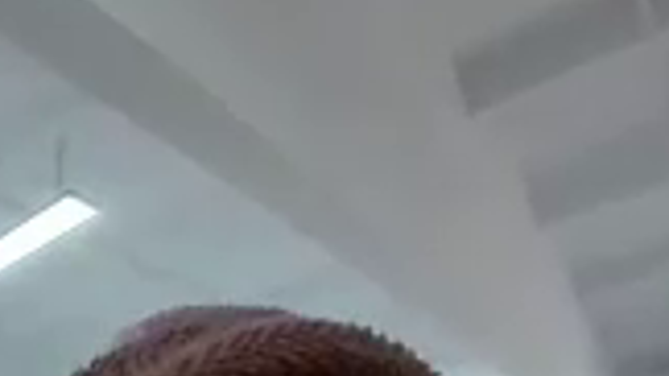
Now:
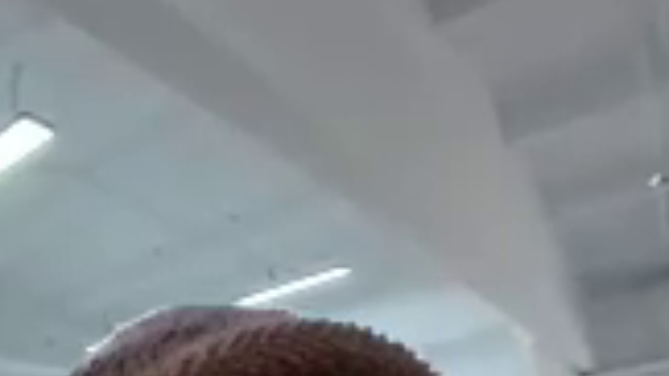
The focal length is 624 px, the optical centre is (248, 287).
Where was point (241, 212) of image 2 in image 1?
[275, 291]
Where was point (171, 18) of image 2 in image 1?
[223, 114]
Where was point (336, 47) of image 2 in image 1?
[376, 138]
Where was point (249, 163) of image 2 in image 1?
[285, 243]
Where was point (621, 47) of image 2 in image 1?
[652, 132]
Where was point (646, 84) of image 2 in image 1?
out of view
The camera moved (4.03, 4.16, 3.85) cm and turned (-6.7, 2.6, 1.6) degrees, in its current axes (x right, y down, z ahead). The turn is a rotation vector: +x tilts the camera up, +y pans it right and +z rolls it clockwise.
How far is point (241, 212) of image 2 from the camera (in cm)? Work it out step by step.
In image 1: (275, 291)
Lens distortion: small
Without the rotation = (275, 291) rotated by (6.7, -2.6, -1.6) degrees = (246, 217)
Disparity in x = 246 - 241 = 5 px, too small to triangulate
Depth ≈ 543.9 cm
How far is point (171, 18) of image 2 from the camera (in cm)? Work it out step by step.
In image 1: (223, 114)
Lens distortion: too large to triangulate
Depth ≈ 147.1 cm
